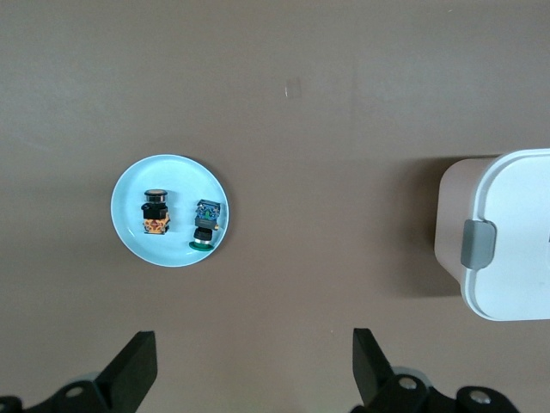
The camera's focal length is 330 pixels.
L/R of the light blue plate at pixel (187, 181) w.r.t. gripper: Left.
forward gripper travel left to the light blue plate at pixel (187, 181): 0.377 m.
